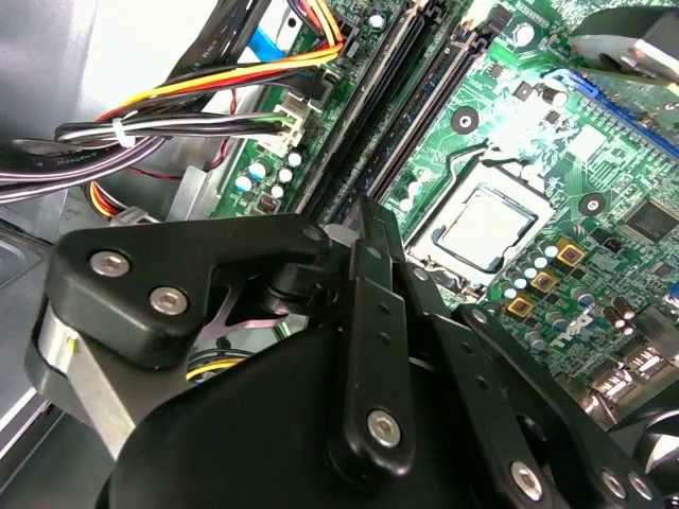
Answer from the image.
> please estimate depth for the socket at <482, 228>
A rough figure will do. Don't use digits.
two hundred four millimetres
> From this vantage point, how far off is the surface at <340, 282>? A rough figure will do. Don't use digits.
one hundred sixteen millimetres
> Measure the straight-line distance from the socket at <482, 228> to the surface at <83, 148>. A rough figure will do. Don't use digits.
one hundred seventy millimetres
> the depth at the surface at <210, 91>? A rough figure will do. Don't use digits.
one hundred thirty-eight millimetres
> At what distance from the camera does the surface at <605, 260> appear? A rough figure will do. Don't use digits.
two hundred thirteen millimetres
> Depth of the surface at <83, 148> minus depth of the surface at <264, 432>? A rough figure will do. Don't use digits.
eighty-one millimetres
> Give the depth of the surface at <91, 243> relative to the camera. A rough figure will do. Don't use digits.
seventy-six millimetres
